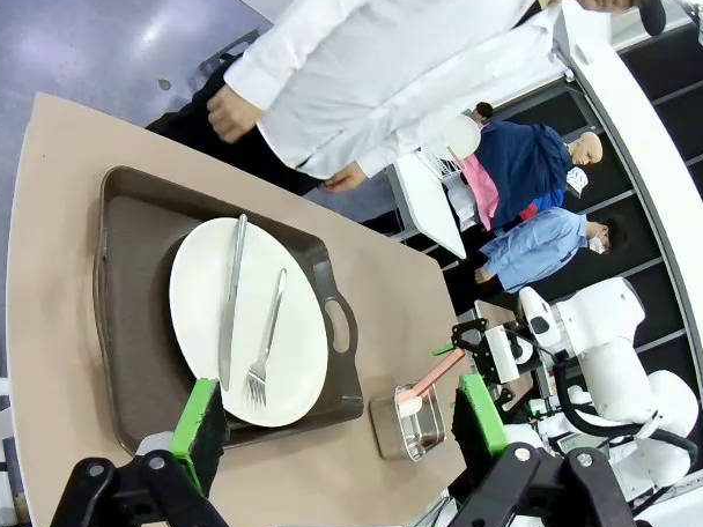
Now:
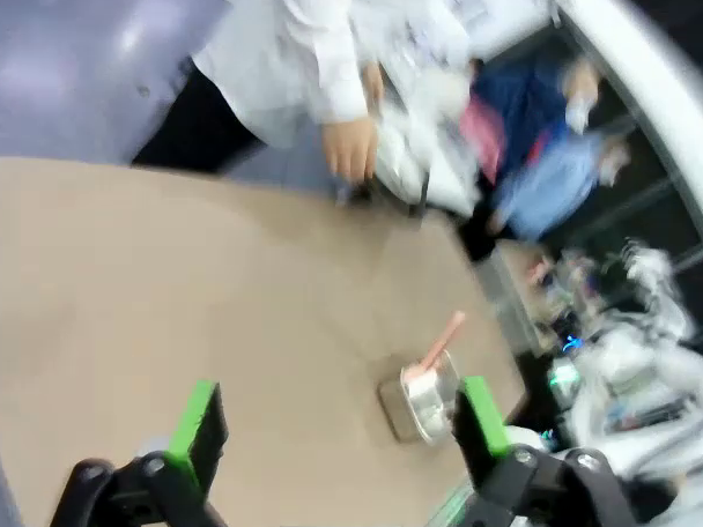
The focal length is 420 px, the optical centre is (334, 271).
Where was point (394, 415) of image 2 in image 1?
[384, 432]
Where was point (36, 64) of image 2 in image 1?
[64, 37]
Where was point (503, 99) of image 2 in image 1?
[511, 150]
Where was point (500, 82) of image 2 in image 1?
[509, 132]
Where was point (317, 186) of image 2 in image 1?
hidden
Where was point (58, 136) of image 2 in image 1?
hidden
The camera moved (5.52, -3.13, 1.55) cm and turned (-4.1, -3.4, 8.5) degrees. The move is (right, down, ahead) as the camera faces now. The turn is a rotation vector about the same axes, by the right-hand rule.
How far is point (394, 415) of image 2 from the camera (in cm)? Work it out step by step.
Match in image 1: (384, 432)
Lens distortion: too large to triangulate
Depth by eye ≈ 61.4 cm
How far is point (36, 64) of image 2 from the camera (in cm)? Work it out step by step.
Match in image 1: (64, 37)
Lens distortion: too large to triangulate
Depth by eye ≈ 128.3 cm
